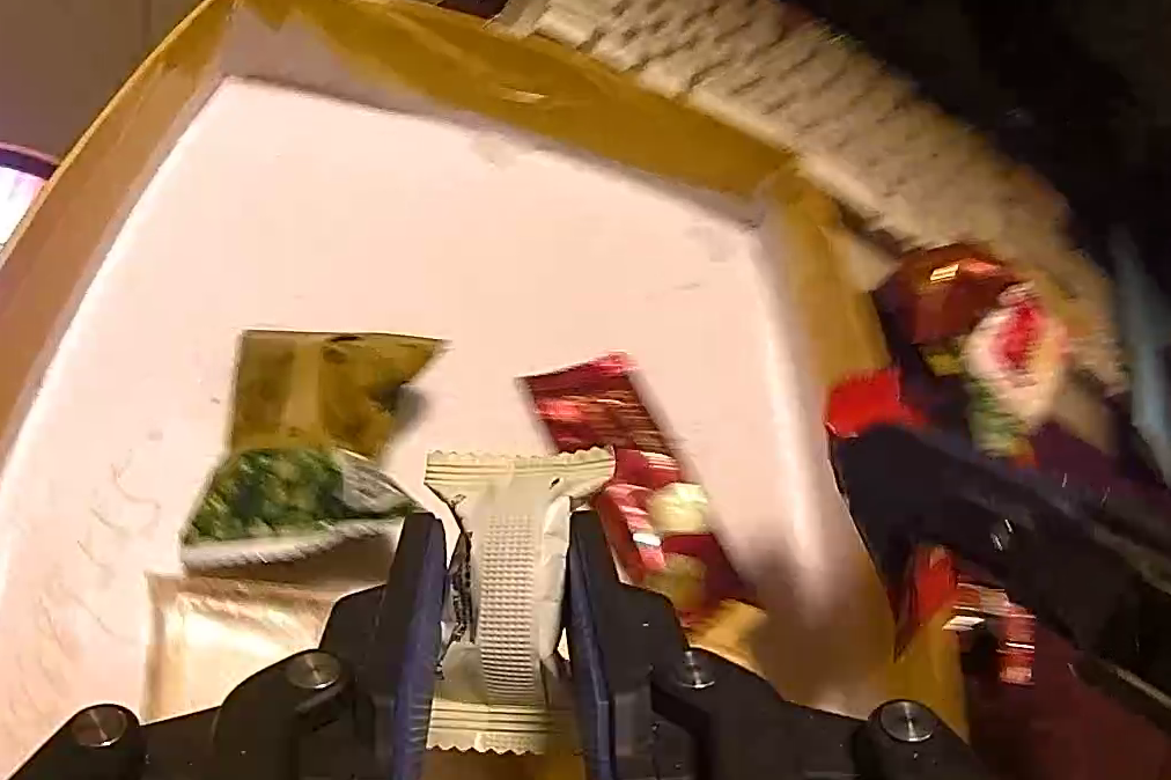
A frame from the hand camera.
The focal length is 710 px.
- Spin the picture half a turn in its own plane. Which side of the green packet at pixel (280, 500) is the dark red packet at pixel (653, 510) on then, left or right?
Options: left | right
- left
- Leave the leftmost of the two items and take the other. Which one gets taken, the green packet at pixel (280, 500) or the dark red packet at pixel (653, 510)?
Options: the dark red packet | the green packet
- the dark red packet
